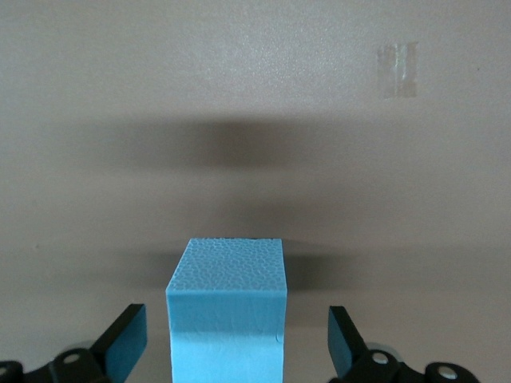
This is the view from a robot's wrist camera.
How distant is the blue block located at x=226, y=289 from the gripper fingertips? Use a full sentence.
The distance from the fingertips to the blue block located at x=226, y=289 is 0.019 m.

